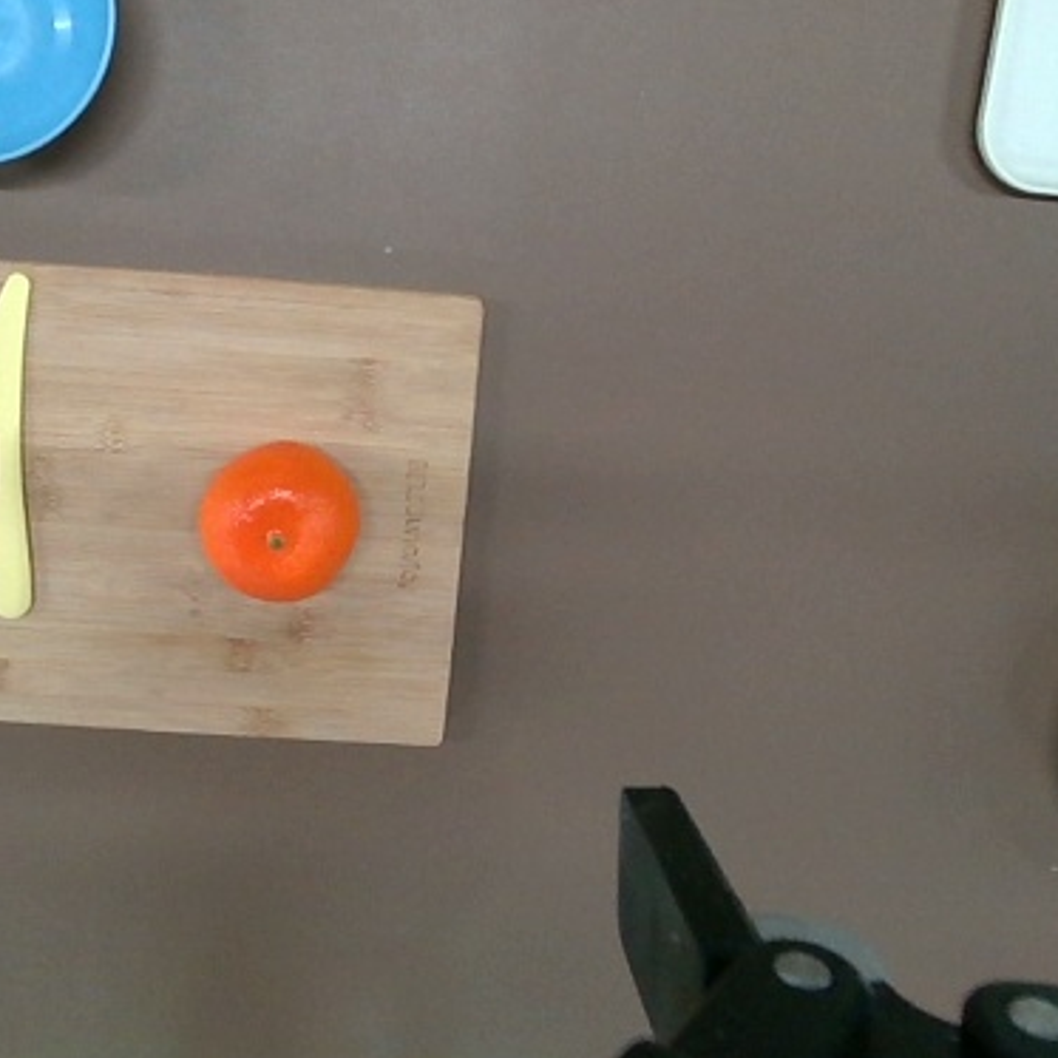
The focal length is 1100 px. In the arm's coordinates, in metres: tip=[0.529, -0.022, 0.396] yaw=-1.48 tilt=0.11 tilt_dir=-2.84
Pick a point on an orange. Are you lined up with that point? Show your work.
Orange: at (282, 511)
Going straight down, the gripper lands at: (330, 374)
Offset right in the picture ~ -0.023 m
Offset up in the picture ~ -0.053 m
Picture right, in the arm's axes = (cos(yaw), sin(yaw)) = (cos(-1.48), sin(-1.48)) = (0.091, -0.996)
Picture up, in the arm's axes = (-sin(yaw), cos(yaw)) = (0.996, 0.091)
Move = offset right * picture right + offset up * picture up = -0.023 * (0.091, -0.996) + (-0.053) * (0.996, 0.091) = (-0.055, 0.018) m
Goal = tip + move = (0.529, -0.022) + (-0.055, 0.018) = (0.474, -0.004) m
Length of the move = sqrt((-0.055)**2 + 0.018**2) = 0.058 m
Lined up (within 0.02 m)? 0.058 >= 0.02, so no
